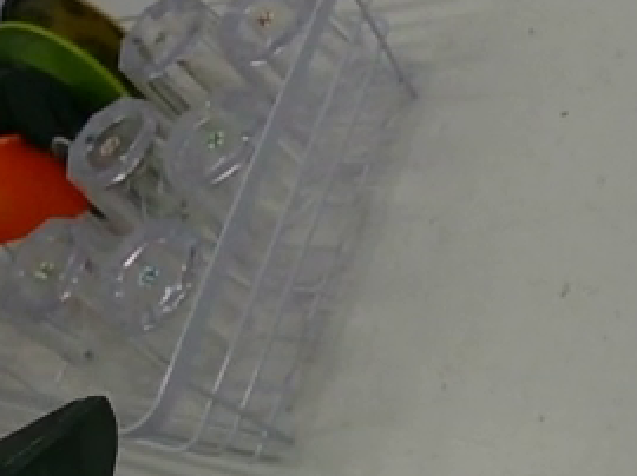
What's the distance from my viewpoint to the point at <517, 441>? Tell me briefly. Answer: Roughly 17.1 in from the viewpoint.
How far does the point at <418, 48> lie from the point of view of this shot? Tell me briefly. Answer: Maybe 24.4 in.
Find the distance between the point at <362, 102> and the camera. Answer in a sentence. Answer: The camera is 24.5 in from the point at <362, 102>.
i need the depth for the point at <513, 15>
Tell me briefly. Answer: Around 22.9 in.
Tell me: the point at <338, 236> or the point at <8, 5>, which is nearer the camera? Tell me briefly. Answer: Closer: the point at <338, 236>
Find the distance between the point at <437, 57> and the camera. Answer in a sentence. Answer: The point at <437, 57> sits about 23.8 in away.
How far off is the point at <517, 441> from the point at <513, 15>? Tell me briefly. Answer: Around 11.1 in, point to point.
